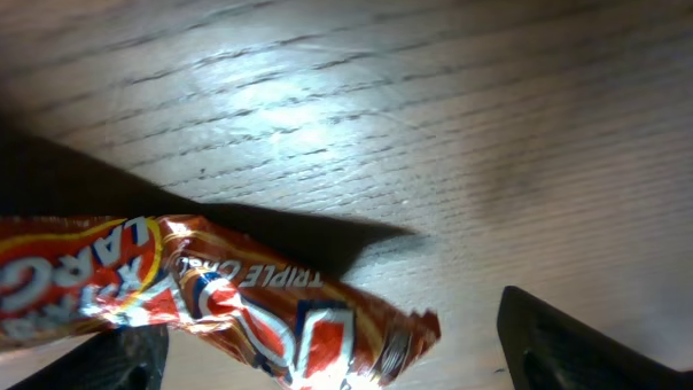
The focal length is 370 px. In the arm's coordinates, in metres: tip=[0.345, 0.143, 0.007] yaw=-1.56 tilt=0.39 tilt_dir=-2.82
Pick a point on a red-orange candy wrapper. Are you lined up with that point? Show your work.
Red-orange candy wrapper: at (64, 278)
Going straight down, the gripper lands at: (315, 271)
Offset right in the picture ≈ -0.046 m
Offset up in the picture ≈ 0.035 m
Picture right, in the arm's axes = (cos(yaw), sin(yaw)) = (cos(-1.56), sin(-1.56)) = (0.011, -1.000)
Picture up, in the arm's axes = (-sin(yaw), cos(yaw)) = (1.000, 0.011)
Move = offset right * picture right + offset up * picture up = -0.046 * (0.011, -1.000) + 0.035 * (1.000, 0.011) = (0.034, 0.046) m
Goal = tip + move = (0.345, 0.143) + (0.034, 0.046) = (0.379, 0.189) m
Distance to move = sqrt(0.034^2 + 0.046^2) = 0.057 m
Lined up (within 0.02 m)? 0.057 >= 0.02, so no
